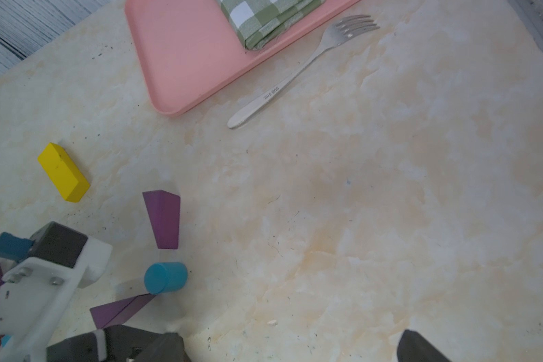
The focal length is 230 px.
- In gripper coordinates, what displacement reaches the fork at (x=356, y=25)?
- The fingertips will meet the fork at (x=356, y=25) after a gripper-frame move of 6.7 centimetres to the right, 14.1 centimetres up and 24.2 centimetres forward.
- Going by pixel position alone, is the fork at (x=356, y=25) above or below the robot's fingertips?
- In the picture, the fork at (x=356, y=25) is above the robot's fingertips.
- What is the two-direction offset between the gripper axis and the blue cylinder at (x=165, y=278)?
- Aligning the claw with the blue cylinder at (x=165, y=278) in the gripper's own frame takes 12.5 centimetres to the left and 7.0 centimetres down.
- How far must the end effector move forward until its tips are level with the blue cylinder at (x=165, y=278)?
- Close to 10.7 centimetres.
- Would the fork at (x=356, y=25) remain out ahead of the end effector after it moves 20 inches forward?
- No
